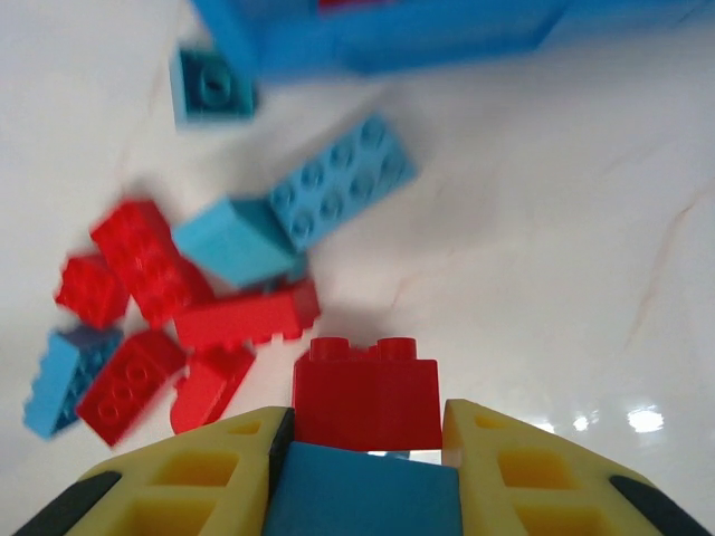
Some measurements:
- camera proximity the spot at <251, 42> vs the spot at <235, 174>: the spot at <251, 42>
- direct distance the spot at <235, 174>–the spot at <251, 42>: 8.6 centimeters
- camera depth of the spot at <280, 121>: 21.5 centimeters
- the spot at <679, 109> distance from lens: 17.5 centimeters
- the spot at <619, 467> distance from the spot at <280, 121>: 19.6 centimeters
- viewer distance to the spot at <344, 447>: 8.6 centimeters
